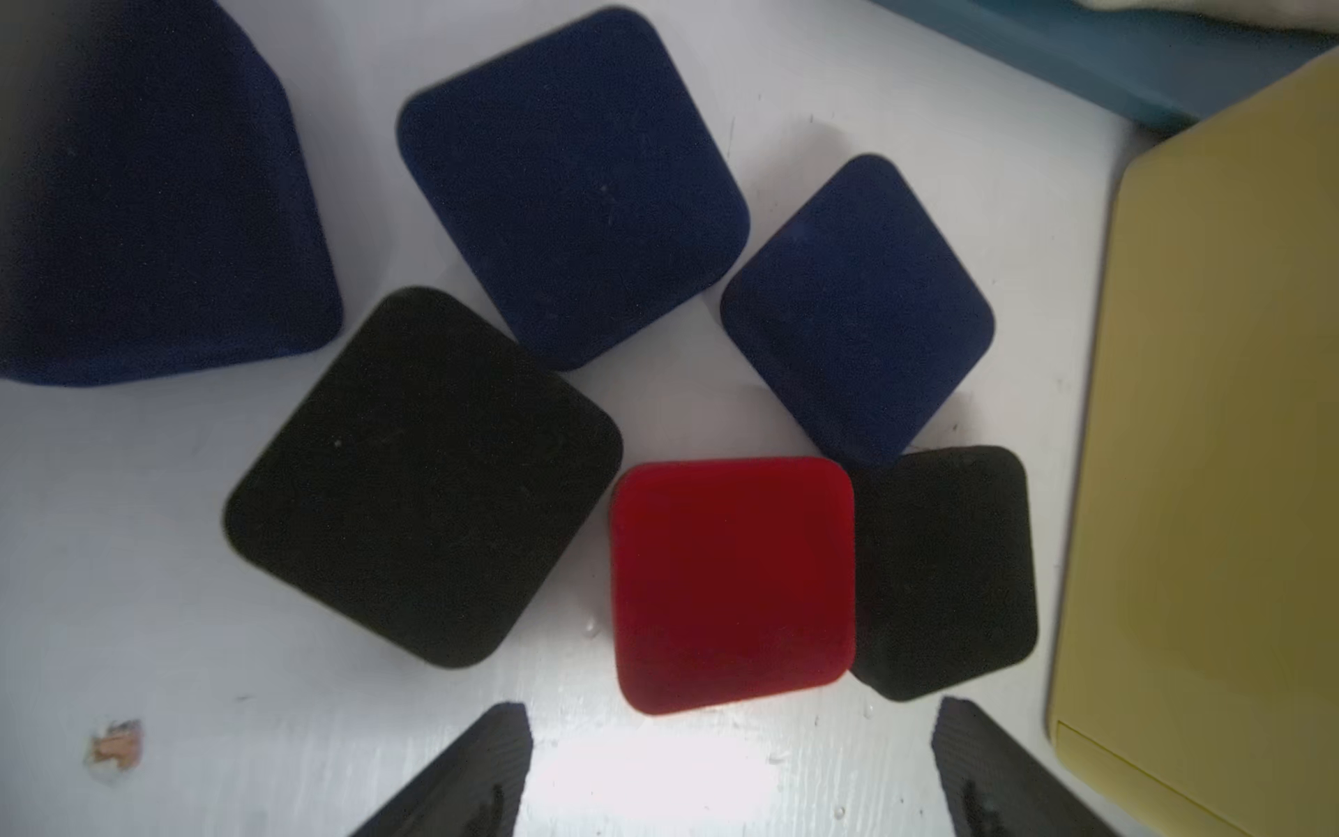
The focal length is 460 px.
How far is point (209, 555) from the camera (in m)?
0.104
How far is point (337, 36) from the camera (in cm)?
10.8
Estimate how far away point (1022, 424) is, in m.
0.163
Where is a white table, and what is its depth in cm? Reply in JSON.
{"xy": [219, 726], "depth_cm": 10.5}
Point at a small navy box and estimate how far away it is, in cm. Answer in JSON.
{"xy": [860, 310], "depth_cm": 12.9}
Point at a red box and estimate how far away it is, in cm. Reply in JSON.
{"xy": [730, 582], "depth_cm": 11.5}
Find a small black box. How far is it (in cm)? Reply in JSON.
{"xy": [944, 572], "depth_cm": 13.8}
